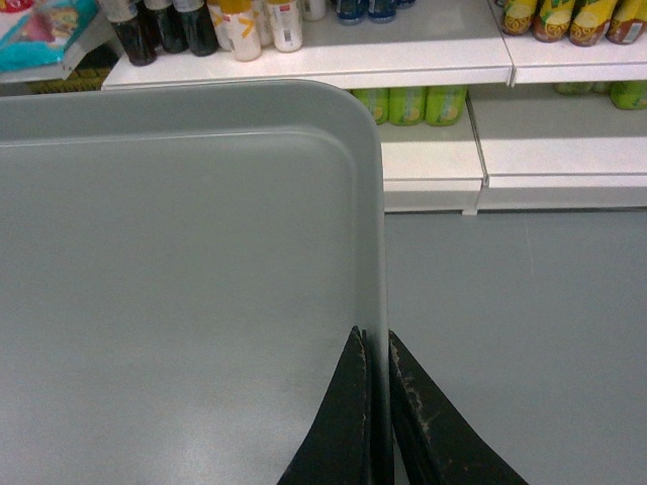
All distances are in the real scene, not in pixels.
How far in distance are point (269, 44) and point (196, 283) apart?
0.96 m

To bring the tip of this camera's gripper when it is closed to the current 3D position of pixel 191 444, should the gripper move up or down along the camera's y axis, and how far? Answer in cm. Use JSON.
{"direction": "down", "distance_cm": 2.4}

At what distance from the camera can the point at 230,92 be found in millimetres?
134

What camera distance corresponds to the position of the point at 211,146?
0.14 m

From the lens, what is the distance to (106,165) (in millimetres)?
141

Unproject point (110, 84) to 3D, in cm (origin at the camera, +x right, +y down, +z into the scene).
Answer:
(-47.6, -36.1, 86.9)

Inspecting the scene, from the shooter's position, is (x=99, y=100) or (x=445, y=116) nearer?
(x=99, y=100)

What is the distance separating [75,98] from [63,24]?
3.243 ft

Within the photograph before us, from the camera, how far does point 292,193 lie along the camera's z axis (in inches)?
5.21

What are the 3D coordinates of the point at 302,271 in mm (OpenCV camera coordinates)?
(-8, 6, 123)

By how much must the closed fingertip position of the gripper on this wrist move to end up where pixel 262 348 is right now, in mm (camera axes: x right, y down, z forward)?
(-27, 3, 6)

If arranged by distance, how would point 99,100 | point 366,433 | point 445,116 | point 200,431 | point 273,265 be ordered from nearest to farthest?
point 366,433 < point 200,431 < point 273,265 < point 99,100 < point 445,116

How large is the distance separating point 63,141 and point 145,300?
0.08 meters

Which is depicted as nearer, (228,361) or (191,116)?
(228,361)

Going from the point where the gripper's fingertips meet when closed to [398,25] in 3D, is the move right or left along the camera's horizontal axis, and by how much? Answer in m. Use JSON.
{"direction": "right", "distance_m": 0.153}

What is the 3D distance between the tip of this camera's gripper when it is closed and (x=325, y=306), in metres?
0.02

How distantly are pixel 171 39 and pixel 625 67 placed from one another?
0.98 m

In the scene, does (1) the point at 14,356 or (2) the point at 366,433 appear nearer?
(2) the point at 366,433

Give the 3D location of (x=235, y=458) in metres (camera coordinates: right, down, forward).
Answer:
(-0.022, 0.048, 0.092)

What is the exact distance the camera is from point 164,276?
0.404ft

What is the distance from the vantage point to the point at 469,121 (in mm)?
1119

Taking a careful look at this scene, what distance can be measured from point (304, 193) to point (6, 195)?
3.98 inches

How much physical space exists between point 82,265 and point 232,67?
0.88 meters

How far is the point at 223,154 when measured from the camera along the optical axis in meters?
0.14

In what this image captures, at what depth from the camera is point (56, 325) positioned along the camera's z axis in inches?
4.68

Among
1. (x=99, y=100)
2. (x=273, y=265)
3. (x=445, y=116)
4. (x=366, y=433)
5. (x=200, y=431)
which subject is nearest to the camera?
(x=366, y=433)

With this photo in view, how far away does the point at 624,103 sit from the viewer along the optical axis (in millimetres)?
1081
